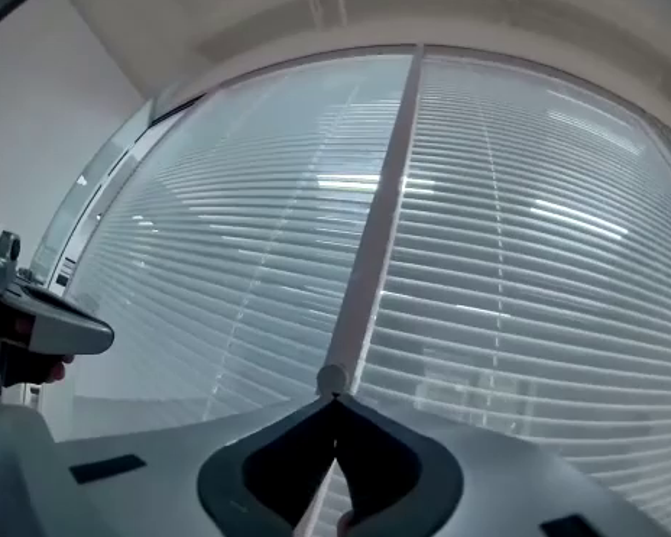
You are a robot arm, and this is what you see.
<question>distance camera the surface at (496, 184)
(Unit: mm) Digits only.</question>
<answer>255</answer>
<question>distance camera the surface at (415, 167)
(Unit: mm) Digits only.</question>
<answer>301</answer>
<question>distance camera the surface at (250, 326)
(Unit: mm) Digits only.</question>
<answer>262</answer>
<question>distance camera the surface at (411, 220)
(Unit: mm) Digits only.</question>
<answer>261</answer>
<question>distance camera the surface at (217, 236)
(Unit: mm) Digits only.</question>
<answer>356</answer>
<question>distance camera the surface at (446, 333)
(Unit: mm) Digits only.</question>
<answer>196</answer>
